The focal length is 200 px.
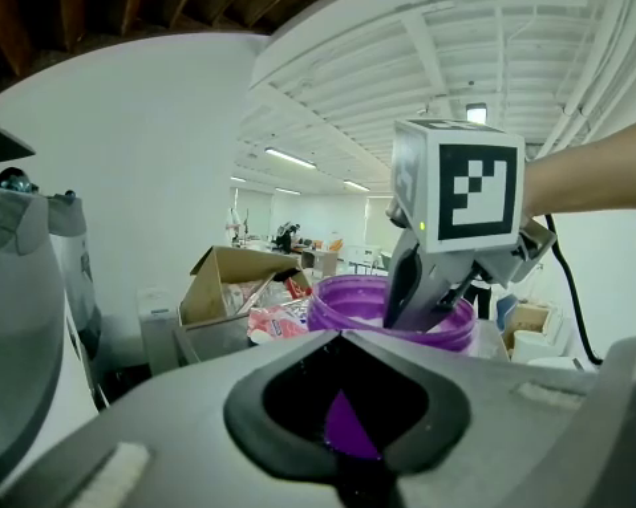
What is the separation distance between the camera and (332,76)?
153.4 centimetres

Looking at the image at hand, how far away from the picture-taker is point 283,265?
1.13 m

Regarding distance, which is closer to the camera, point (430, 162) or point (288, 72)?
point (430, 162)

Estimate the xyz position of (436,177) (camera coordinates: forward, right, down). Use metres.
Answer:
(0.082, 0.057, -0.037)

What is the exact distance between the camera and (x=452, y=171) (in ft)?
0.26

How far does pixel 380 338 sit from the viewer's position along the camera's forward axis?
99 mm

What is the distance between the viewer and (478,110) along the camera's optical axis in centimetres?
112.9

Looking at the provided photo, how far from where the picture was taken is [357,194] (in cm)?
485.5

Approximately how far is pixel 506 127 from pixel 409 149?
2.99 meters

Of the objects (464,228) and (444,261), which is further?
(444,261)

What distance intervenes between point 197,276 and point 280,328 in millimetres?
681

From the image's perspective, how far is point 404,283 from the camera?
0.19 m

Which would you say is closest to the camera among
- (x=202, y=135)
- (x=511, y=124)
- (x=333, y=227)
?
(x=202, y=135)

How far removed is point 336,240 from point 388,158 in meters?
2.30

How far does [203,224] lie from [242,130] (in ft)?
8.43

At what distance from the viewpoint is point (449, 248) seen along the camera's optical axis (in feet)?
0.31

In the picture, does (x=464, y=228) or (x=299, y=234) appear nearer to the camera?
(x=464, y=228)

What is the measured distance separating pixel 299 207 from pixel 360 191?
63.14 inches

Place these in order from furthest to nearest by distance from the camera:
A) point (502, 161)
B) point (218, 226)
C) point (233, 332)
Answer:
point (218, 226) → point (233, 332) → point (502, 161)

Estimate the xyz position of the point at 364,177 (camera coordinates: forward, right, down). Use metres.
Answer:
(4.542, 1.113, -1.863)

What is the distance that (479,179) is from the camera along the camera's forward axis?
7.9 cm

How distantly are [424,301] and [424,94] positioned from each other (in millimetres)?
2395

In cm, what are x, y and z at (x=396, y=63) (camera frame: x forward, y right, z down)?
(120.8, 65.1, -165.0)
